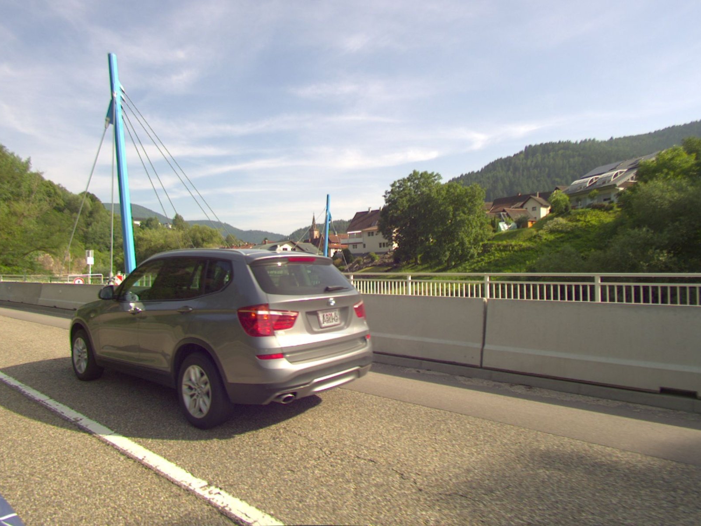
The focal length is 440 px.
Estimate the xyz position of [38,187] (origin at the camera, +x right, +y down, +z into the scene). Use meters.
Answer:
(-29.31, -6.90, 39.02)

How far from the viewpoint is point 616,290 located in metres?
8.48

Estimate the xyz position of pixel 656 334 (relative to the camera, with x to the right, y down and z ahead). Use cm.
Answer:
(321, 73, 485)

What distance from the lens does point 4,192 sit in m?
40.3

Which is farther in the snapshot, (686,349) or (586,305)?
(586,305)

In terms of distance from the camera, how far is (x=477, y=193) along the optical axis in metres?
69.9

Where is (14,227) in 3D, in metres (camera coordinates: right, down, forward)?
(-30.64, -3.13, 37.75)

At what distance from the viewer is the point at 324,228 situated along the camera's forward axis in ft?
227

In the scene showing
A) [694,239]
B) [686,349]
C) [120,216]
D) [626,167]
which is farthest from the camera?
[626,167]

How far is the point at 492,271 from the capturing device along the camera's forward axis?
219 feet

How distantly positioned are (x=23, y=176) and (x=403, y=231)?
56.2 metres

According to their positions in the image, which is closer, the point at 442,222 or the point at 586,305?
the point at 586,305

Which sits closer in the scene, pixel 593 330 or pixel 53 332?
pixel 593 330

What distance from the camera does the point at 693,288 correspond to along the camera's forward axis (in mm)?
7837

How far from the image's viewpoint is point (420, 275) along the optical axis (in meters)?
79.2

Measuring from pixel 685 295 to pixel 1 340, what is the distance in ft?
45.2

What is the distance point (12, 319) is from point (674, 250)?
5149 centimetres

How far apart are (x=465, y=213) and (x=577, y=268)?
25.4m

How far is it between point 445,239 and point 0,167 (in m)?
58.8

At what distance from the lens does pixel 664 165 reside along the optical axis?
178ft

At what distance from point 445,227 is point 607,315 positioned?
67224 mm

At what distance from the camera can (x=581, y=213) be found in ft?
241

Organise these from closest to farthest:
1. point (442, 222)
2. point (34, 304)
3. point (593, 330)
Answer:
1. point (593, 330)
2. point (34, 304)
3. point (442, 222)
